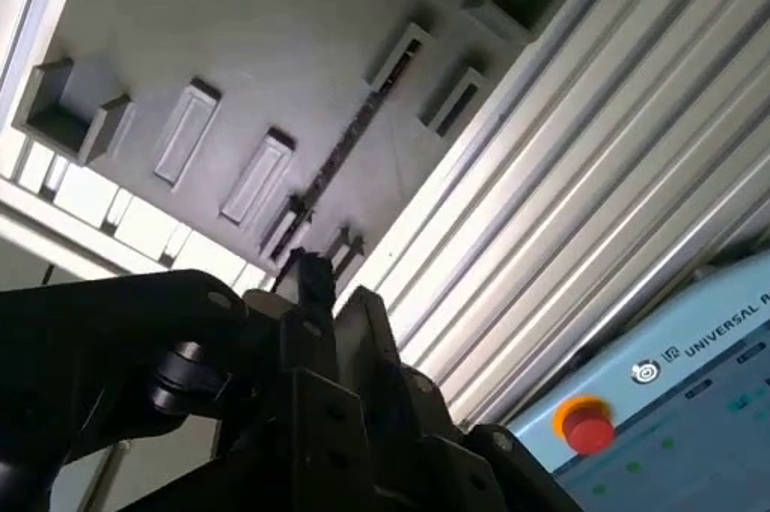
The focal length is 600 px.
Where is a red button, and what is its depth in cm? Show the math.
Position in the image: (588, 429)
Endpoints: (578, 406), (597, 452)
Apparent span = sqrt((597 - 578)^2 + (452 - 406)^2) = 50 px
True span: about 3.1 cm
Distance from the camera = focal length * true span / apparent span = 600 * 3.1 / 50 = 37.2 cm
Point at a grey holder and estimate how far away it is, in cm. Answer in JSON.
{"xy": [65, 110], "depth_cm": 32.0}
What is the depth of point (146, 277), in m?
0.11
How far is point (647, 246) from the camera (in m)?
0.36
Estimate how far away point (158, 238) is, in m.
0.36
